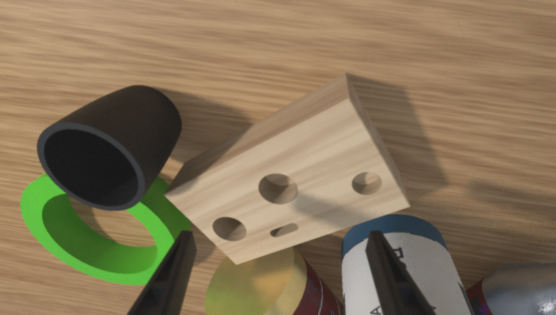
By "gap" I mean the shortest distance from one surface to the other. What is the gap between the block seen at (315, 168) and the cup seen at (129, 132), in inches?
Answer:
0.4
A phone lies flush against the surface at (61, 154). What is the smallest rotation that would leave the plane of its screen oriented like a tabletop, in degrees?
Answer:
89
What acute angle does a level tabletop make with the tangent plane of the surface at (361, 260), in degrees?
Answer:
90
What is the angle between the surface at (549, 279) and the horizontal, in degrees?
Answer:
88
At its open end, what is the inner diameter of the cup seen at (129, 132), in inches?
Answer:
1.6
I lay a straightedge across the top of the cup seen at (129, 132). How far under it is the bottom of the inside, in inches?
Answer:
1.7
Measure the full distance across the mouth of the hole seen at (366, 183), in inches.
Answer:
0.5
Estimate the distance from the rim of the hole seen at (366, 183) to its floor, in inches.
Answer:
0.3
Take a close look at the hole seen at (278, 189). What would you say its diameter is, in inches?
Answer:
0.8
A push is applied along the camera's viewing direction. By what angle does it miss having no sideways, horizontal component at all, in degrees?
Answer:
35
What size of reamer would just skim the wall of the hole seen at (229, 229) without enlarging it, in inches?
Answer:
0.8
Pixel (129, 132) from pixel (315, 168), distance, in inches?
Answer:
3.2
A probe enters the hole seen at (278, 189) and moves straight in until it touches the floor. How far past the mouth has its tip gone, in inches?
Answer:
0.6
